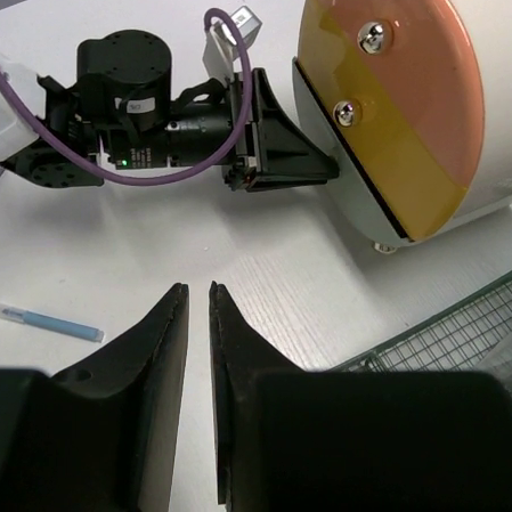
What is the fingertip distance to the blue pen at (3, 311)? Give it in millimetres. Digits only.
366
